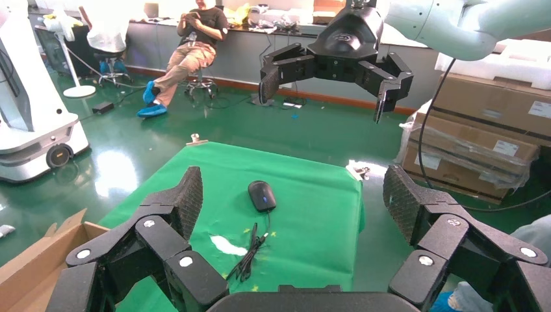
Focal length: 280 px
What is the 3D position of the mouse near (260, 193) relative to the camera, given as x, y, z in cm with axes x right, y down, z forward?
[-4.0, 8.8, 73.7]
